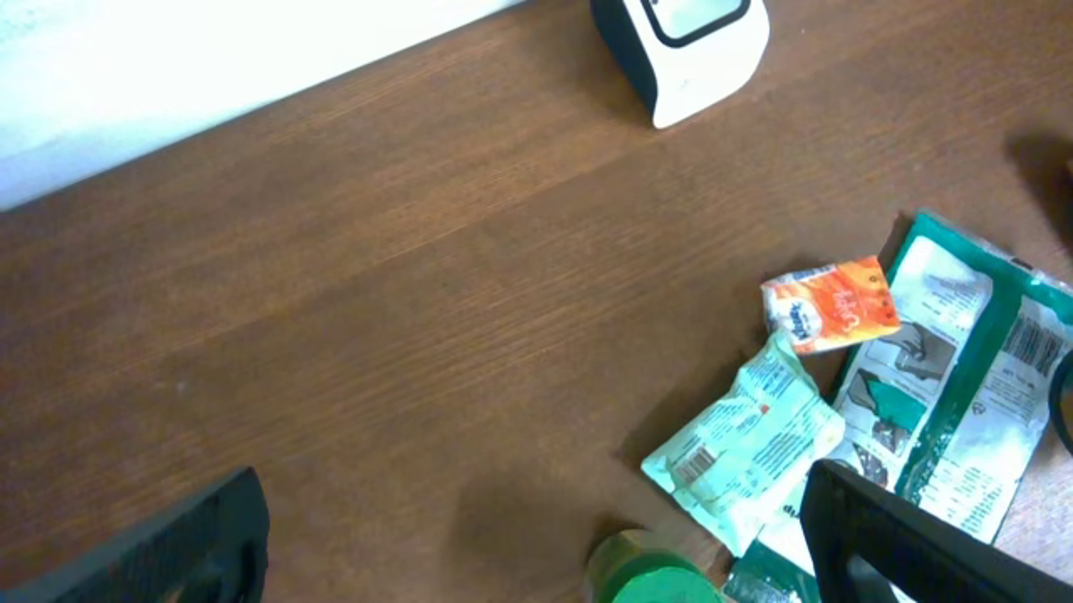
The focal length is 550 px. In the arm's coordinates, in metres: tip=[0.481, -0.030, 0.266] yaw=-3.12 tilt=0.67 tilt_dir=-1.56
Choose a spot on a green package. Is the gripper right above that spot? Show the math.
Green package: at (941, 399)
Spot straight below the gripper: (532, 441)
Error right in the picture ≈ 0.275 m
Error up in the picture ≈ 0.030 m
Picture right, in the arm's axes = (cos(yaw), sin(yaw)) = (cos(-3.12), sin(-3.12)) = (-1.000, -0.022)
Picture up, in the arm's axes = (-sin(yaw), cos(yaw)) = (0.022, -1.000)
Move = error right · picture right + error up · picture up = 0.275 · (-1.000, -0.022) + 0.030 · (0.022, -1.000) = (-0.274, -0.036) m
Target = tip + move = (0.481, -0.030) + (-0.274, -0.036) = (0.207, -0.066) m
Distance to move = √((-0.274)² + (-0.036)²) = 0.276 m
Lined up (within 0.02 m)? 0.276 ≥ 0.02, so no
